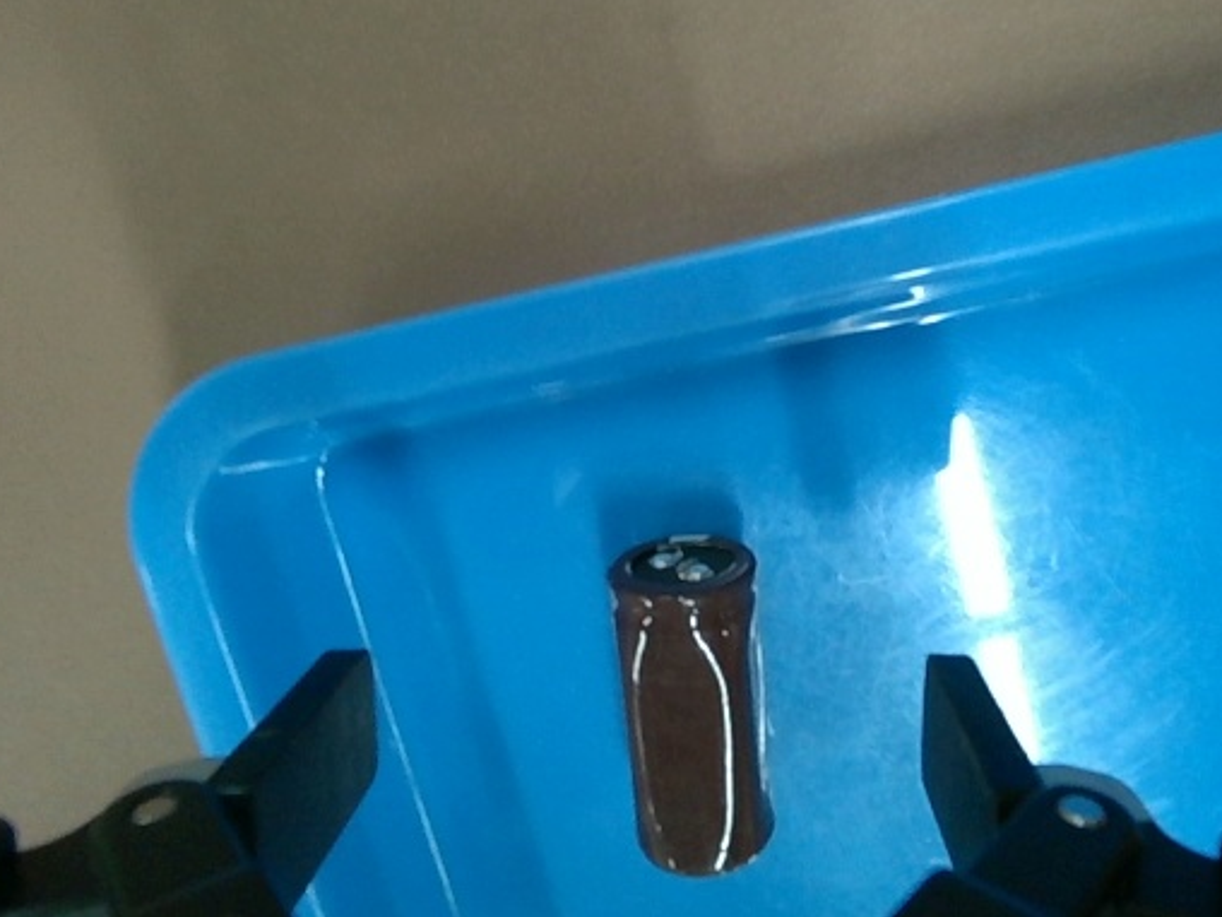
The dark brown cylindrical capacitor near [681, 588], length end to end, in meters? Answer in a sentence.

The overall length of the dark brown cylindrical capacitor near [681, 588] works out to 0.067 m.

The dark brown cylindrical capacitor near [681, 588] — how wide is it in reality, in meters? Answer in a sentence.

The width across the dark brown cylindrical capacitor near [681, 588] works out to 0.025 m.

